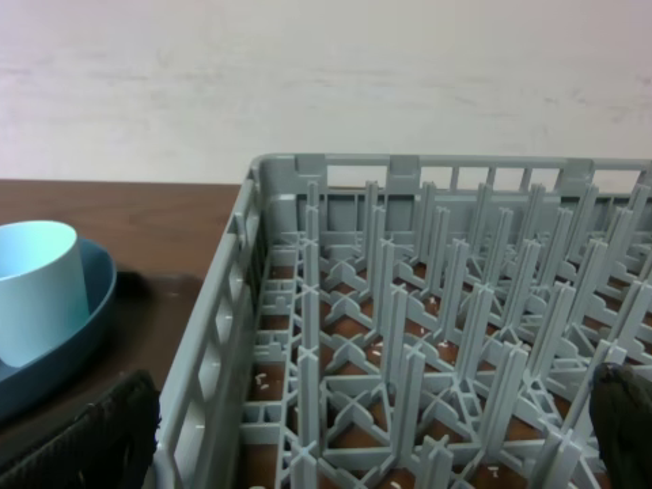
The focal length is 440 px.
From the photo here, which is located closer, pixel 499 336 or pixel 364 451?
pixel 364 451

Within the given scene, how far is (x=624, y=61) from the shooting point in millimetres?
528

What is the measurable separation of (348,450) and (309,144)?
430 millimetres

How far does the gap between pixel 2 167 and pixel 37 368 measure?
0.48 m

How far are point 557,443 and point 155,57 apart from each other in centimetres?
57.4

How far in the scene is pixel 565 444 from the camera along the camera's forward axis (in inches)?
9.62

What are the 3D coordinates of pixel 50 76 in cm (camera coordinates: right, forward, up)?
(-33.7, 56.9, 20.7)

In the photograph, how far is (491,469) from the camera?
0.807 ft

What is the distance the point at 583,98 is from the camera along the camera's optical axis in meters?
0.55

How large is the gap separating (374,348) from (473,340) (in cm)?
8.1

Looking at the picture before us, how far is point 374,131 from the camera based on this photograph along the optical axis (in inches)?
23.05

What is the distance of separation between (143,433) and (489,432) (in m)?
0.21

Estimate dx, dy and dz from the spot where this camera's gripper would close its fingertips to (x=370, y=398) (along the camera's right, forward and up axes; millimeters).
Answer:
(21, 190, -66)

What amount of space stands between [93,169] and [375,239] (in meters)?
0.43

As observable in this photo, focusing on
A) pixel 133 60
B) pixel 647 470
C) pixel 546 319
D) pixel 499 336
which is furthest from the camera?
pixel 133 60

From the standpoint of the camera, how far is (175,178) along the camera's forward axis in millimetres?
628

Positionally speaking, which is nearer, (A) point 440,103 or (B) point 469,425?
(B) point 469,425

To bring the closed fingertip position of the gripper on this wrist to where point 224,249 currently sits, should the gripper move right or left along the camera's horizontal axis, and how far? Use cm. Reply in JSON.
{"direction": "left", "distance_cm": 7.1}

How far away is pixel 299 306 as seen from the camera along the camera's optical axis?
381 mm

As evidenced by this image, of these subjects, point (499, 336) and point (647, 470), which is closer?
point (647, 470)

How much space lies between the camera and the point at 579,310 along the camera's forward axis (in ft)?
1.09

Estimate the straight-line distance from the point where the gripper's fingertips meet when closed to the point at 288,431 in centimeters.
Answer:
18.6

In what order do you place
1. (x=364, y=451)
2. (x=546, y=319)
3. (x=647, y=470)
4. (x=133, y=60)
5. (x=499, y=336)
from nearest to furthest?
(x=647, y=470), (x=364, y=451), (x=546, y=319), (x=499, y=336), (x=133, y=60)

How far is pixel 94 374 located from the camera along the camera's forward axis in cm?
32.3

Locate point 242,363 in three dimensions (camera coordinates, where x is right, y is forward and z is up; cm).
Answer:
(-5.3, 29.1, -7.7)

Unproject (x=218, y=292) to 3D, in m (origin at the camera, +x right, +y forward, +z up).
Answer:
(-0.059, 0.249, -0.027)

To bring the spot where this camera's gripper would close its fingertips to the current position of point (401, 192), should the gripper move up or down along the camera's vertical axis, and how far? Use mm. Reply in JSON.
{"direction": "up", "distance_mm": 88}
